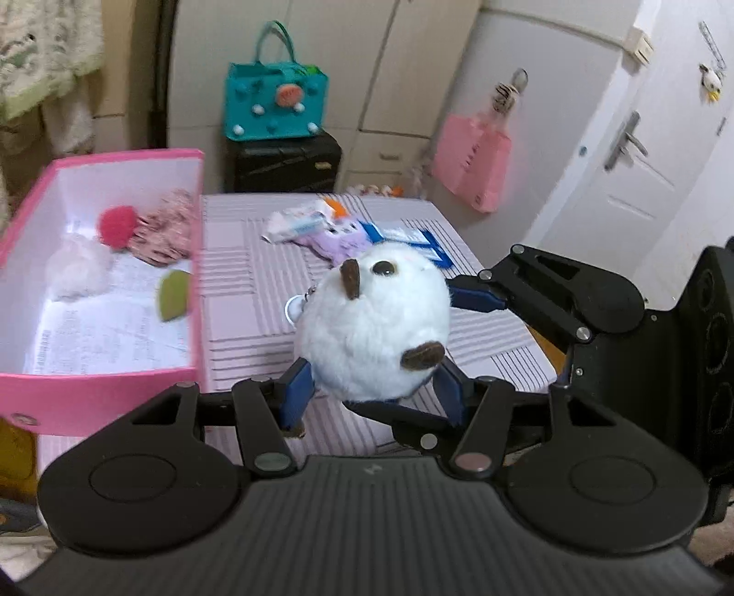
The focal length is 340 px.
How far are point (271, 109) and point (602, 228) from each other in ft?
3.926

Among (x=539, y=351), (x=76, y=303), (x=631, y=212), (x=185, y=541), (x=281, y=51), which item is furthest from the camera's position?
(x=631, y=212)

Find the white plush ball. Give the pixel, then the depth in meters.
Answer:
(374, 321), 0.134 meters

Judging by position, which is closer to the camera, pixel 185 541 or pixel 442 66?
pixel 185 541

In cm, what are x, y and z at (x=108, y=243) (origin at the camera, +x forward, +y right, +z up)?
(31.5, -30.8, 4.6)

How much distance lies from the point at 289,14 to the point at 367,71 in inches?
14.08

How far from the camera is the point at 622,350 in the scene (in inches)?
4.99

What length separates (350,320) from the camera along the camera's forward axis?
13.7 cm

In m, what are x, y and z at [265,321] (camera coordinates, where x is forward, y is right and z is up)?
(0.343, -0.109, -0.039)

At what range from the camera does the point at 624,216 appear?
1.037 m

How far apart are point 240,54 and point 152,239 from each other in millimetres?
826

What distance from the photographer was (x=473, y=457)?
0.061 m

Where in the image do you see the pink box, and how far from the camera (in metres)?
(110, 385), 0.154 metres

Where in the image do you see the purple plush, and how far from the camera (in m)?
[337, 239], 0.420 m

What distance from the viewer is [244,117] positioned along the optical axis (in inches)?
32.69

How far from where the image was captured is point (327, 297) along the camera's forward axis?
14.7 cm

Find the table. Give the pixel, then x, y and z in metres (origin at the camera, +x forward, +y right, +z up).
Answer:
(243,294), at (0.360, -0.140, -0.012)

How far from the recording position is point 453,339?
401 mm

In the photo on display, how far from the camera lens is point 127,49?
0.685 m

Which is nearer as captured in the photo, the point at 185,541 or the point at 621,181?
the point at 185,541

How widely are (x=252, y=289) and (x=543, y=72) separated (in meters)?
1.048
